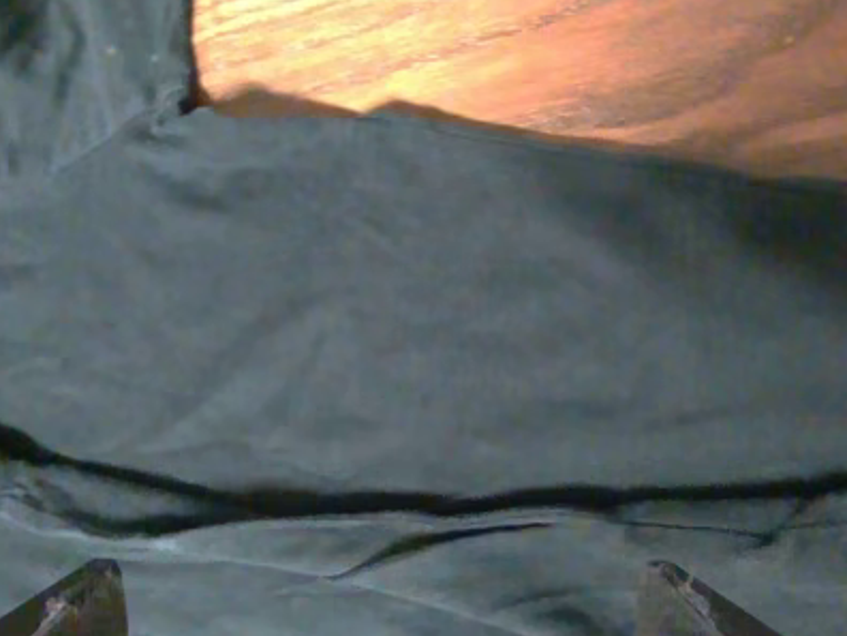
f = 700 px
(1) Is 20 centimetres more than the distance from the fingertips to the black garment seen at (629,358)? Answer in JSON.
Solution: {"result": true}
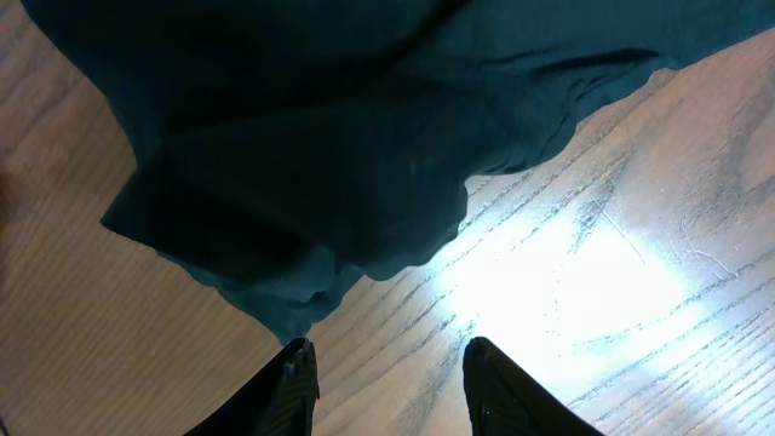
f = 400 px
(2) Is 7.5 centimetres more than the distance from the fingertips to the dark cloth seen at (316,113)? Answer in JSON.
Solution: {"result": false}
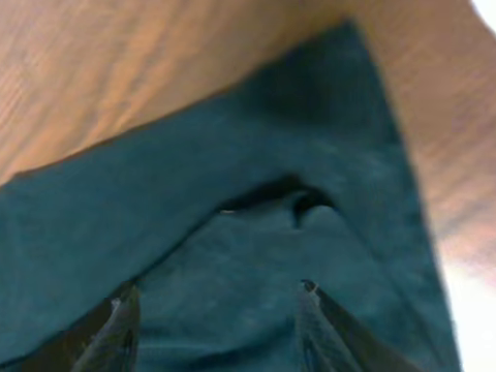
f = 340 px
(3) Is 20 centimetres more than the distance from the fingertips to the cloth seen at (248,196)? Answer in JSON.
Solution: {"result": true}
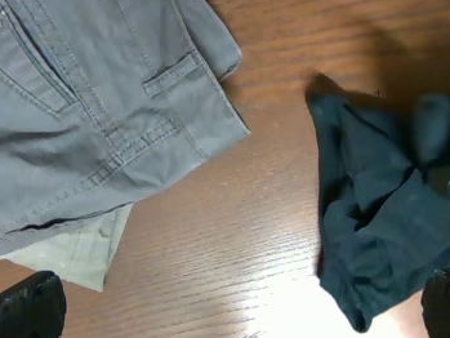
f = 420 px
(4) Is 50 centimetres more than the distance from the fingertips to the black garment seen at (399,234)? Answer in JSON.
Solution: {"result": true}
